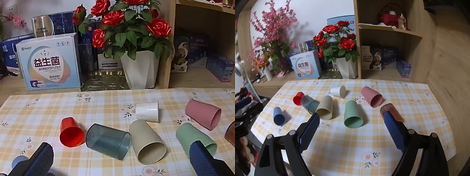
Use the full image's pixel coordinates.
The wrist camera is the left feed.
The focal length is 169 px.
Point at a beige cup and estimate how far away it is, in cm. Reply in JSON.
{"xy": [148, 142], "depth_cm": 35.1}
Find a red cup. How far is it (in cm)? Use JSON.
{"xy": [71, 133], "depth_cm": 44.2}
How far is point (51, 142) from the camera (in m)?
0.434
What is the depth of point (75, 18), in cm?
58.2
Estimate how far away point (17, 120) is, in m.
0.508
